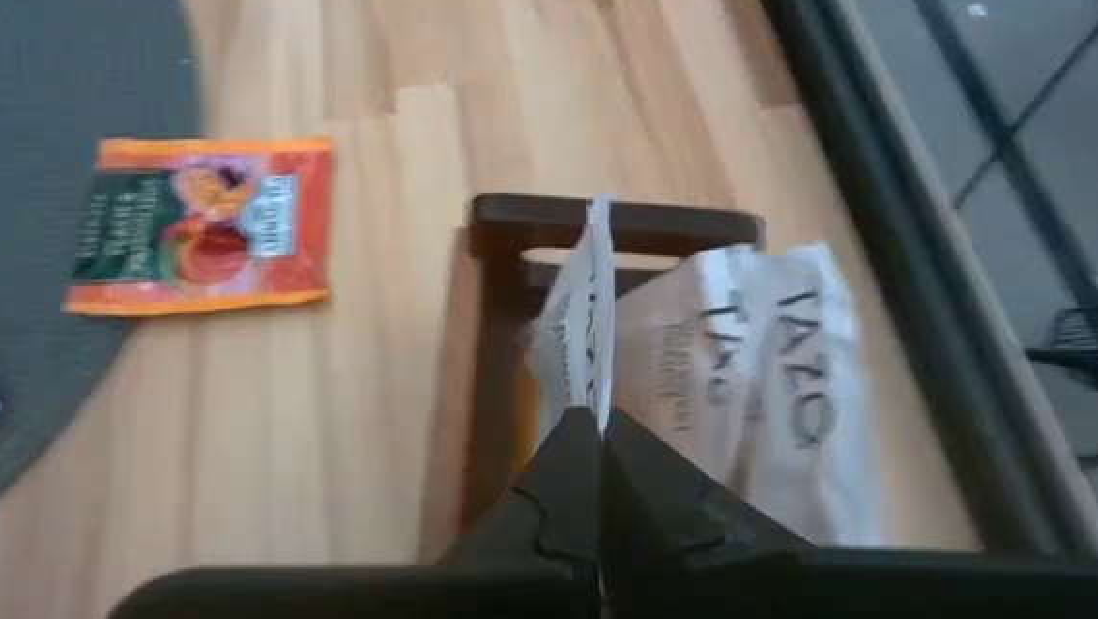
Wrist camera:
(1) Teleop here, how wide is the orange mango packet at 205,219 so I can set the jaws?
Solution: About 3.0 in.
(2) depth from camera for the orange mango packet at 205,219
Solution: About 8.0 in.
